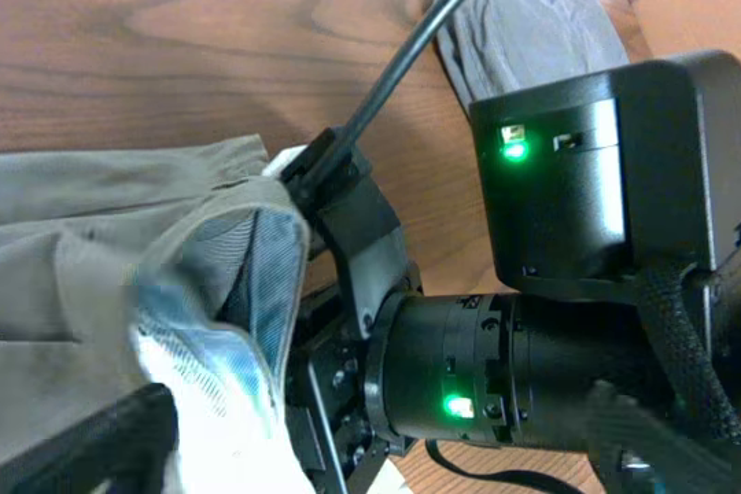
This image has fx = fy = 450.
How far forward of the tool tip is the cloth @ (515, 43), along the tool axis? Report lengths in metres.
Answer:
around 0.385 metres
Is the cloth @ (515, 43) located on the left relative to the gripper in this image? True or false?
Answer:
false
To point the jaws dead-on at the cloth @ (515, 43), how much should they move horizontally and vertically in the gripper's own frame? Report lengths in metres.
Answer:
0.122 metres right, 0.062 metres up
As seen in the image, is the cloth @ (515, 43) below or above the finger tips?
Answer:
above
